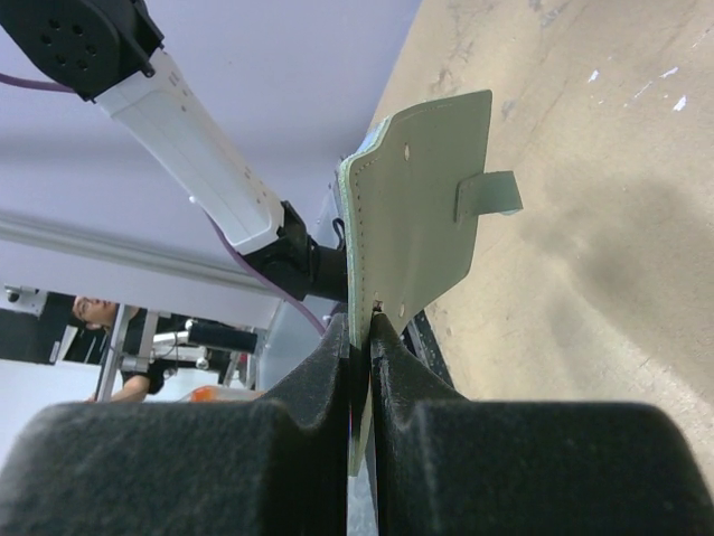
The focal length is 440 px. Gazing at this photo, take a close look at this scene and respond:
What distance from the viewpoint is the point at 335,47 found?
653 millimetres

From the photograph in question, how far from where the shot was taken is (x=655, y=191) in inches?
8.58

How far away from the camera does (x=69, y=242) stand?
2.517 ft

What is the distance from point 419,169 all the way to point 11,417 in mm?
3202

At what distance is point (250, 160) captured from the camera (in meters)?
0.746

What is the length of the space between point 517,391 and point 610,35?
0.754ft

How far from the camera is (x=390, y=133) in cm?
13.8

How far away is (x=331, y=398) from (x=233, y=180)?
0.370m

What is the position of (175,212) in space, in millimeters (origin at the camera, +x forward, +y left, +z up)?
(784, 323, 99)

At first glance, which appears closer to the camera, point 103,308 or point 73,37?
point 73,37

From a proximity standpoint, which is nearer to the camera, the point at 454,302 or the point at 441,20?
the point at 454,302

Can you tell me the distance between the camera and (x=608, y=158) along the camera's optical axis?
25.0 centimetres

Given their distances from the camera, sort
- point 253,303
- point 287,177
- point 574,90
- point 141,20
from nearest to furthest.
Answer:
point 574,90
point 141,20
point 287,177
point 253,303

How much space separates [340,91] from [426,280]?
57.5 centimetres

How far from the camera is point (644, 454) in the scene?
31mm

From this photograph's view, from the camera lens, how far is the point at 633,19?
10.02 inches

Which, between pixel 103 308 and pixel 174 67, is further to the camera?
pixel 103 308

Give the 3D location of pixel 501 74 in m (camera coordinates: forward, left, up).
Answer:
(0.373, -0.124, 0.166)

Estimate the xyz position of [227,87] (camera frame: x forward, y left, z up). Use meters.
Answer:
(0.668, 0.196, 0.273)

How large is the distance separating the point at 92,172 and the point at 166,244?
17.0 centimetres

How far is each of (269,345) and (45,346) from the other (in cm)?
66.3

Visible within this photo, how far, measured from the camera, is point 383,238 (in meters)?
0.139

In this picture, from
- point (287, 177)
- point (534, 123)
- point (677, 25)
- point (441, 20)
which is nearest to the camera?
point (677, 25)
